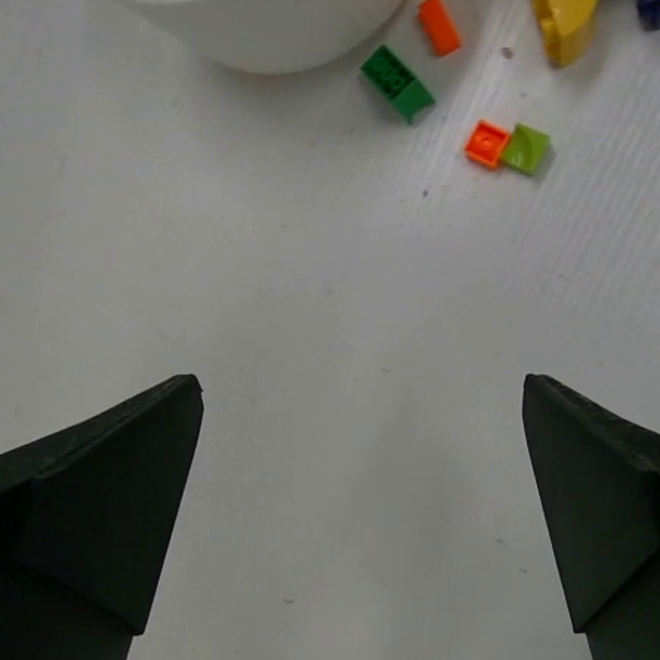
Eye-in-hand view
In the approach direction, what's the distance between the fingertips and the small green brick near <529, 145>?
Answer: 13.1 centimeters ahead.
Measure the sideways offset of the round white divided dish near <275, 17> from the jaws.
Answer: Just about 3.2 centimeters left.
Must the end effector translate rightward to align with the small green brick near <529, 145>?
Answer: Yes
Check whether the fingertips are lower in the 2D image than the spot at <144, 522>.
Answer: No.
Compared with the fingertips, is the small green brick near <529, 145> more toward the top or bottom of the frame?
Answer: The small green brick near <529, 145> is closer to the top edge than the fingertips.
